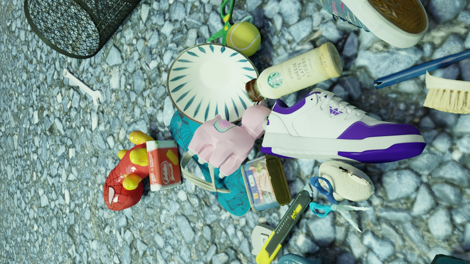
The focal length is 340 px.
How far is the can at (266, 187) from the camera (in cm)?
61.7
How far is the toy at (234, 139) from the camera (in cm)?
62.6
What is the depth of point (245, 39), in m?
0.601
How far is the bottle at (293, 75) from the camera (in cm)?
56.7
